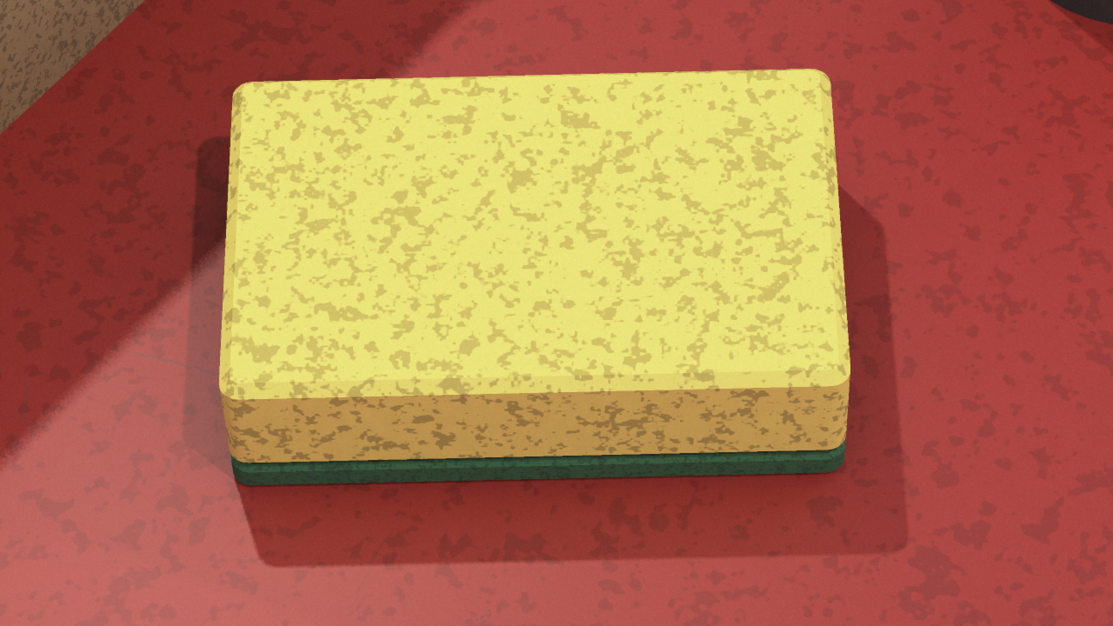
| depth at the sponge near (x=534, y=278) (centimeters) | 66.7 |
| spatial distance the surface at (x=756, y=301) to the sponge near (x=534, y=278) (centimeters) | 3.8 |
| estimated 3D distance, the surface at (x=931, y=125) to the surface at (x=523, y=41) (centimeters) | 7.9 |
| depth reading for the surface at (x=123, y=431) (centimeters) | 68.5 |
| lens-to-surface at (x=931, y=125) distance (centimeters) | 72.2 |
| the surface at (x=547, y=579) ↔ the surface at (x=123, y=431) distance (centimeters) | 8.1 |
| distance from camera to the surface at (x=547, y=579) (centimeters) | 66.5 |
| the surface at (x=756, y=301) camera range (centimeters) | 66.3 |
